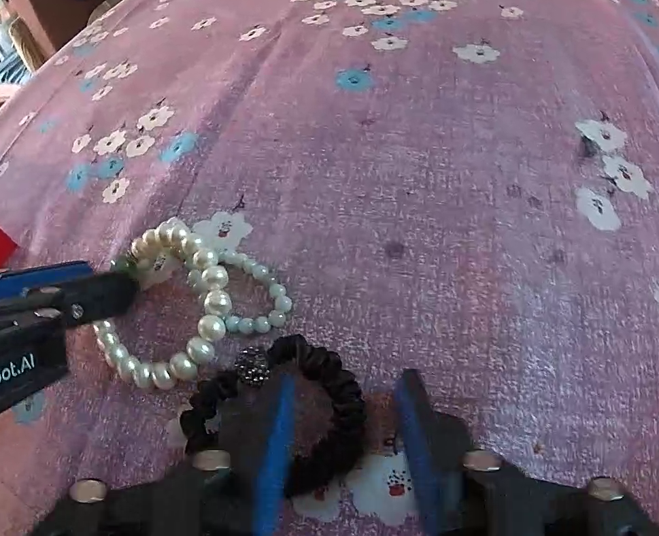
how far past point (268,346) is point (47,32), depth-wise
(Unit: centimetres) Return JSON.
Answer: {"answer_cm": 108.4}
Between point (345,124) and point (397,181), which is at greater depth? Return JSON.
Answer: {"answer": "point (345,124)"}
how far point (47,32) from point (397,181)
(Unit: centimetres) Return JSON.
Answer: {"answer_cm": 185.6}
